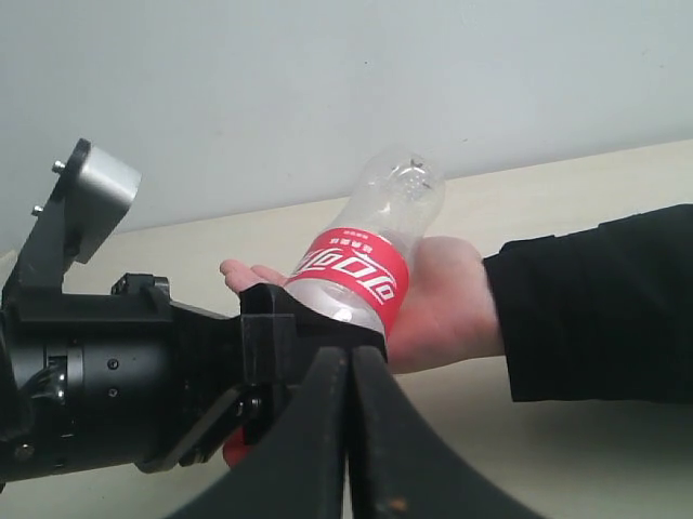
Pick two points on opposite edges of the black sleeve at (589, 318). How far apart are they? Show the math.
True span ≈ 8.7 cm
Opposite edges: (589, 230), (589, 398)
Apparent span = 398 - 230 = 168 px
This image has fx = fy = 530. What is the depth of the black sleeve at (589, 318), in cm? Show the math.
Depth = focal length × true span / apparent span = 530 × 8.7 / 168 = 27.4 cm
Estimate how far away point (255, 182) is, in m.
0.752
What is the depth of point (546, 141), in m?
0.620
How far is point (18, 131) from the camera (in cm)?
80.0
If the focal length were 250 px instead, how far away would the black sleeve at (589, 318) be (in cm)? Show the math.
Depth = focal length × true span / apparent span = 250 × 8.7 / 168 = 12.9 cm
